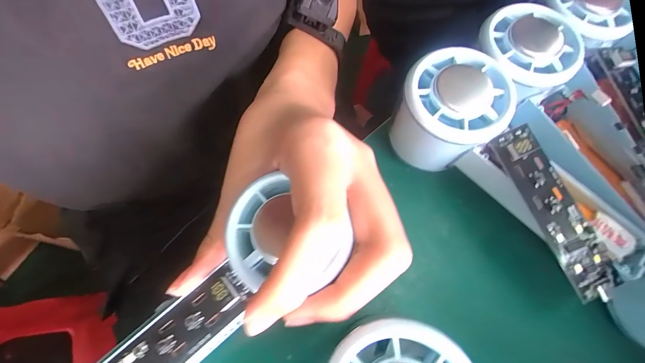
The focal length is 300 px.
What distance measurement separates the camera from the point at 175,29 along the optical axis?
217 mm

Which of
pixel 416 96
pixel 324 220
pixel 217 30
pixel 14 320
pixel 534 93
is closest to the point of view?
pixel 324 220

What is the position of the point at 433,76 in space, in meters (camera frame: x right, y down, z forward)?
(0.061, -0.057, 0.167)

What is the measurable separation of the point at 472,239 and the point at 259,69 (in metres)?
0.226

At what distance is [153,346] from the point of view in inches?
5.38

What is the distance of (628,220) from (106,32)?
32.9cm

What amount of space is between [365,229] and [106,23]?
20.8 cm

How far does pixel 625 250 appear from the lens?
0.519ft

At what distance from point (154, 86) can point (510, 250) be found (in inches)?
10.74

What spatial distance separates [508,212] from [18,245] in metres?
1.168

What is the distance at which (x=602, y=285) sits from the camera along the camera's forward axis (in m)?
0.150

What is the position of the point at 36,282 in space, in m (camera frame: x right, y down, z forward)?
(-0.874, 0.309, 0.928)

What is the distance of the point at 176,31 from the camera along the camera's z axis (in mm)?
219

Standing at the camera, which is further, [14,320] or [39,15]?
[14,320]

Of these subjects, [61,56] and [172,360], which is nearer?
[172,360]

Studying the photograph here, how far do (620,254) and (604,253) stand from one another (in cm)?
1.2

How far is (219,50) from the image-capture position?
23.8 cm

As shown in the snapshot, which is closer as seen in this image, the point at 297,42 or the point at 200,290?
the point at 200,290

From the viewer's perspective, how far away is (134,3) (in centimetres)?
19.4

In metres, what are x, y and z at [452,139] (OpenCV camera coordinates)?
(0.067, -0.022, 0.157)

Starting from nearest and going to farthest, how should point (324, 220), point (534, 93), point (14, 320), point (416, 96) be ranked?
point (324, 220) → point (416, 96) → point (534, 93) → point (14, 320)

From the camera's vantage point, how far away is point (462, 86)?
0.513ft

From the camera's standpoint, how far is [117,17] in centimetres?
19.4
